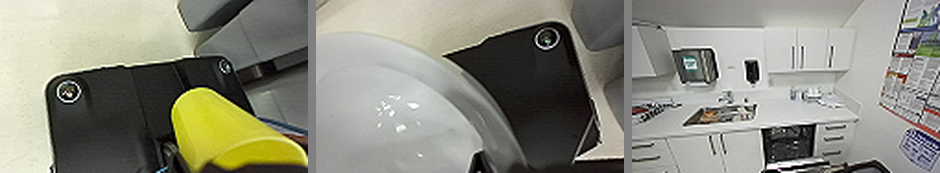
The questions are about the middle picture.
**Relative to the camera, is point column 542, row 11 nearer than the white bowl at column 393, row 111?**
nope

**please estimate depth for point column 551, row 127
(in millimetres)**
about 364 mm

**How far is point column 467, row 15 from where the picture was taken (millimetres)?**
about 780 mm

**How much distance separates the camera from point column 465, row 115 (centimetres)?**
about 14.5 cm

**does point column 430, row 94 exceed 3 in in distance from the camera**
yep

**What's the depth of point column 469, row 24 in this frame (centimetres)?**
about 77.8 cm

